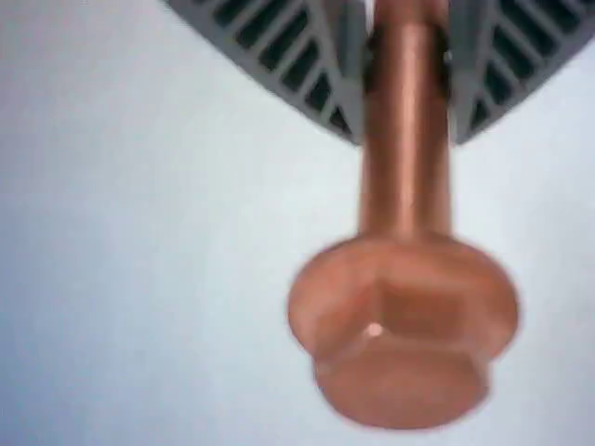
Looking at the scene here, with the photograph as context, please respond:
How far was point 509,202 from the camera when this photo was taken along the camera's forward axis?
0.603ft

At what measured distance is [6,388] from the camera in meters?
0.234

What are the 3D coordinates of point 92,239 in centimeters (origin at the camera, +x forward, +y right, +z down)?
(19.4, -9.4, 0.7)

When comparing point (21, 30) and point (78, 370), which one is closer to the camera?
point (21, 30)

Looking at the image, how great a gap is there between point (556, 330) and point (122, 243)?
0.216m

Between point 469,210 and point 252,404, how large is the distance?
0.510 ft

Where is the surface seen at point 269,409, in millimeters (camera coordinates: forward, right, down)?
(237, -16, 105)

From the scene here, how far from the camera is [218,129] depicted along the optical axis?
17.3 cm

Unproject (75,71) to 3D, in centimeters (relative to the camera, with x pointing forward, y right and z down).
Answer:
(16.5, -8.7, -5.9)

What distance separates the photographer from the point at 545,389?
0.228 metres

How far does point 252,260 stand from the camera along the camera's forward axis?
0.197 m

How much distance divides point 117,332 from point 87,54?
5.21 inches

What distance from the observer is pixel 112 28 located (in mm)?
159

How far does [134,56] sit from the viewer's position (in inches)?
6.41

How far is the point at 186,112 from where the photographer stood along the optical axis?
0.560 ft

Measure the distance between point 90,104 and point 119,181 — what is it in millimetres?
33

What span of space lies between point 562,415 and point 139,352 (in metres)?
0.237

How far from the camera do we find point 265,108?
6.64 inches

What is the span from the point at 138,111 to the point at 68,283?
9.4 centimetres

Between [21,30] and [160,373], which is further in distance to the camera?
[160,373]
